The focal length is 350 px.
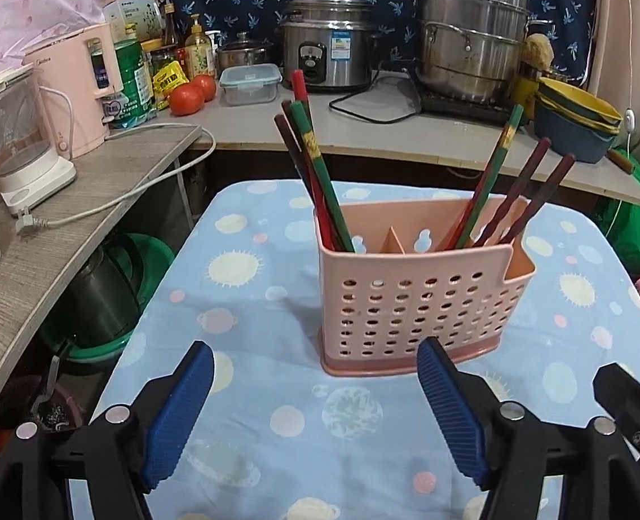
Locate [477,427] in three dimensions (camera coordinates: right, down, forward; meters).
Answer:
(0.037, 0.040, 0.070)

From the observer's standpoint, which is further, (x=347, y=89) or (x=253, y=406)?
(x=347, y=89)

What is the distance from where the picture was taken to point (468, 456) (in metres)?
0.07

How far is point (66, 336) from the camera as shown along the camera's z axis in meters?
0.51

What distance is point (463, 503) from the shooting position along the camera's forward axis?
0.21 metres

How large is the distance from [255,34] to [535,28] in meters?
0.94

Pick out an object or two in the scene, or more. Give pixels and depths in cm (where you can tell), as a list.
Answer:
- steel steamer pot [473,36]: 57.5 cm
- rice cooker [330,51]: 72.4 cm
- blue planet-print tablecloth [256,476]: 23.7 cm
- wooden counter [369,138]: 61.2 cm
- pink perforated utensil basket [420,313]: 25.4 cm
- kettle [17,138]

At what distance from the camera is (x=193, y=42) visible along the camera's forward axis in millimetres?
825

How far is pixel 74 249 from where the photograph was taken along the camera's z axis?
339 mm

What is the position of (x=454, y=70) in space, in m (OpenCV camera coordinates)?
(0.306, -0.423, 0.654)

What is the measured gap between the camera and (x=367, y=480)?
0.23 metres

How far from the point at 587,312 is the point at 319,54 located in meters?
0.76

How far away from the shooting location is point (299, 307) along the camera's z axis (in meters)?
0.37

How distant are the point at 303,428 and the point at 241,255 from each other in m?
0.23

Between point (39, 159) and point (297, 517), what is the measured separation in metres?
0.61

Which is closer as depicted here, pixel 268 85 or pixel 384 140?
pixel 384 140

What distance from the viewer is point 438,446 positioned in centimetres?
25.2

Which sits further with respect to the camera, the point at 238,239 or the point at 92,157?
the point at 92,157
